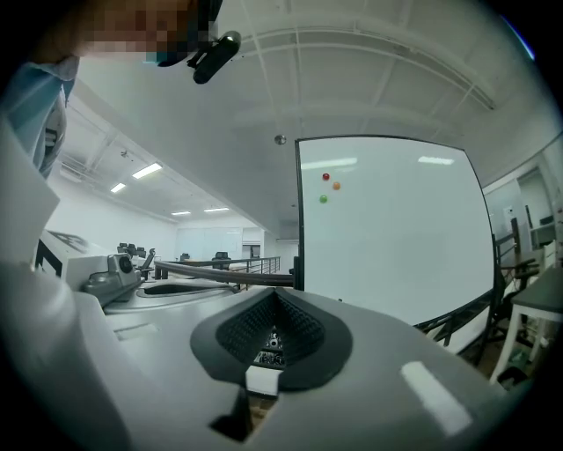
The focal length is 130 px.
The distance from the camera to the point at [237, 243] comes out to 4.57 metres.
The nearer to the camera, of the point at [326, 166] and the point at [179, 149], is the point at [326, 166].
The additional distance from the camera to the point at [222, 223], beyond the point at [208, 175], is 2.93 metres.
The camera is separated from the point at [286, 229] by 5.52 metres.
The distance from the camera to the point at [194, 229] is 4.81 metres.
